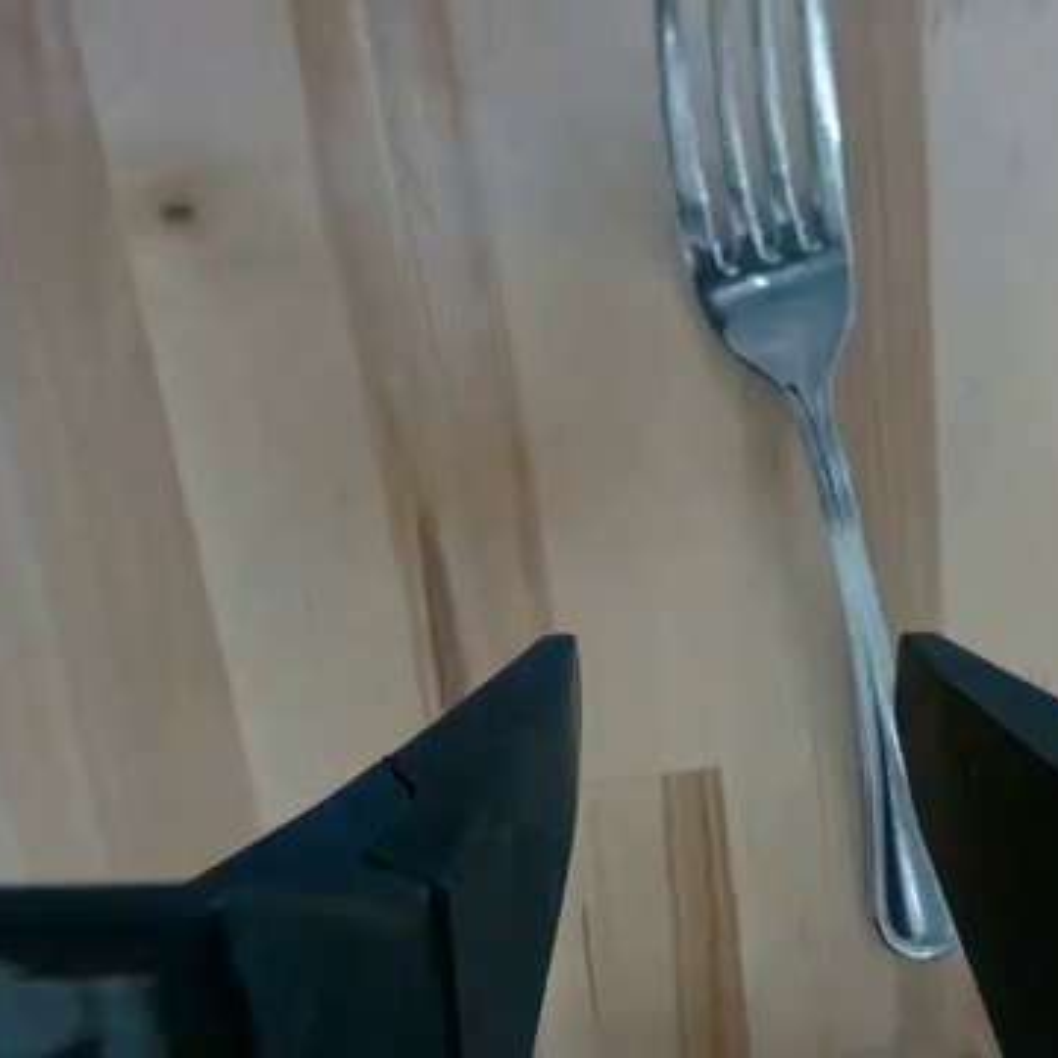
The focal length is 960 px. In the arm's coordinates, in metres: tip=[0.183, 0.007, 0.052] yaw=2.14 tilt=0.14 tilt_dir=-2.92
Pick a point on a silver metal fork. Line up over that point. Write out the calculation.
Silver metal fork: pixel (783, 312)
Where the gripper would land: (712, 542)
Gap right in the picture ~ 0.011 m
Gap up in the picture ~ 0.040 m
Picture right, in the arm's axes = (cos(yaw), sin(yaw)) = (cos(2.14), sin(2.14)) = (-0.539, 0.842)
Picture up, in the arm's axes = (-sin(yaw), cos(yaw)) = (-0.842, -0.539)
Move = gap right * picture right + gap up * picture up = 0.011 * (-0.539, 0.842) + 0.040 * (-0.842, -0.539) = (-0.040, -0.012) m
Goal = tip + move = (0.183, 0.007) + (-0.040, -0.012) = (0.143, -0.005) m
Length of the move = sqrt((-0.040)**2 + (-0.012)**2) = 0.042 m
Already lined up (within 0.02 m)? 0.042 >= 0.02, so no
